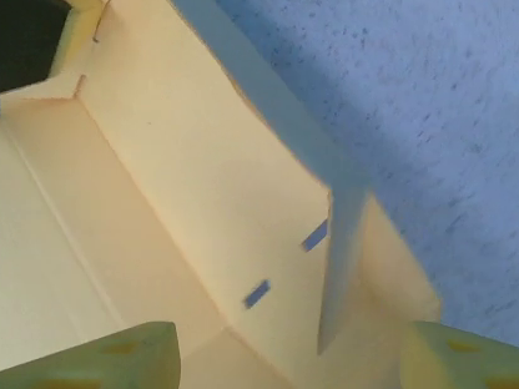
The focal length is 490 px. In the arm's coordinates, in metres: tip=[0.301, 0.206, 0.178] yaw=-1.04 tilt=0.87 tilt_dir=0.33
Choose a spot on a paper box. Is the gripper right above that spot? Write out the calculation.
Paper box: at (157, 183)
Spot straight below the gripper: (222, 357)
Gap right in the image ≈ -0.033 m
Gap up in the image ≈ 0.076 m
Image right, in the arm's axes = (cos(yaw), sin(yaw)) = (cos(-1.04), sin(-1.04)) = (0.506, -0.862)
Image up, in the arm's axes = (-sin(yaw), cos(yaw)) = (0.862, 0.506)
Move = gap right × image right + gap up × image up = -0.033 × (0.506, -0.862) + 0.076 × (0.862, 0.506) = (0.049, 0.067) m
Target = tip + move = (0.301, 0.206) + (0.049, 0.067) = (0.350, 0.273) m
Length of the move = √(0.049² + 0.067²) = 0.083 m
Lined up (within 0.02 m)? 0.083 ≥ 0.02, so no
